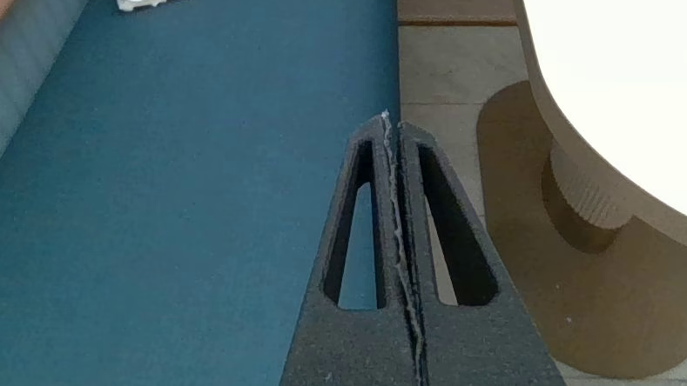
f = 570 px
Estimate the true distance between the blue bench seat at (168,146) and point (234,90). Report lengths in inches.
4.7
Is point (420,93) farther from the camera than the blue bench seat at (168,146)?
Yes.
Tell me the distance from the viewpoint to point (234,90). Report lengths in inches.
29.0
